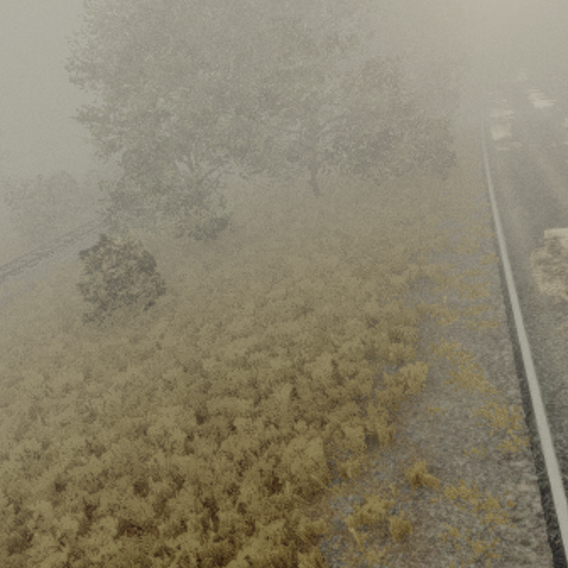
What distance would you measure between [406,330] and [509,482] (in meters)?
4.91

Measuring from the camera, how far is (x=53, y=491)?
11171 millimetres

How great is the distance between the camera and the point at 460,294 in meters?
15.4

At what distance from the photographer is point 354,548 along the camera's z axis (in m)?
8.35

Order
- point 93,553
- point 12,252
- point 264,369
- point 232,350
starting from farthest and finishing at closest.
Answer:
point 12,252 → point 232,350 → point 264,369 → point 93,553

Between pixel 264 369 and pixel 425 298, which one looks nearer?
pixel 264 369

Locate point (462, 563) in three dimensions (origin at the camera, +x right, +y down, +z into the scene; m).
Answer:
(2.45, 3.81, 7.64)

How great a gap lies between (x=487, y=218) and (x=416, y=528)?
1522 centimetres

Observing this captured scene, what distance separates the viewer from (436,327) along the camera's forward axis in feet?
45.8

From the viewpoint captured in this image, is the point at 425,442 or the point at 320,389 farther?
the point at 320,389

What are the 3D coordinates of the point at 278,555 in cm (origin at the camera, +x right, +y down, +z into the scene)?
(-8, 401, 834)

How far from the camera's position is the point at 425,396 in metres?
11.4

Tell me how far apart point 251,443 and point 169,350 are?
576cm

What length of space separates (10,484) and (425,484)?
8260mm

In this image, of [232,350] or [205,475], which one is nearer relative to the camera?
[205,475]

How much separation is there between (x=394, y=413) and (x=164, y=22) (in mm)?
16959

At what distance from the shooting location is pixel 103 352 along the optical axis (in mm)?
15642

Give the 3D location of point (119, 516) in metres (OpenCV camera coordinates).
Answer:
(-2.92, 4.10, 9.98)

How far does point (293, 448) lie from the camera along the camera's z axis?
10.6 meters

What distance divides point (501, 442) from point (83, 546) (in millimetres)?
7383

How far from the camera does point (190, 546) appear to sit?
863 cm

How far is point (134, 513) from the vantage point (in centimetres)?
987

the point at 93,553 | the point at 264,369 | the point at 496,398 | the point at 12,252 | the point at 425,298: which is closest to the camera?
the point at 93,553
